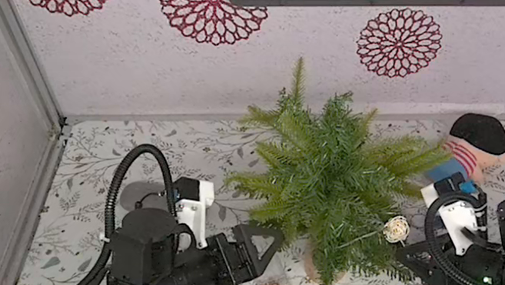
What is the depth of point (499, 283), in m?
0.643
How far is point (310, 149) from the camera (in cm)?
74.0
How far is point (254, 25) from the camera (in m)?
1.106
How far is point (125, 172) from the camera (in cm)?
59.7
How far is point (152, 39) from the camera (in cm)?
112.7
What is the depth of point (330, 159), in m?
0.768
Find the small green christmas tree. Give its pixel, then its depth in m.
(330, 182), 0.769 m
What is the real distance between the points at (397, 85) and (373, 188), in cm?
51.7
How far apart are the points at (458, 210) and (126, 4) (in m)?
0.736
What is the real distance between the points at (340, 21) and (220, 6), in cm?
23.1
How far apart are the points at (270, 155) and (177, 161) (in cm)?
43.2
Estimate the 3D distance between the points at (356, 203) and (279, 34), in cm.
50.9
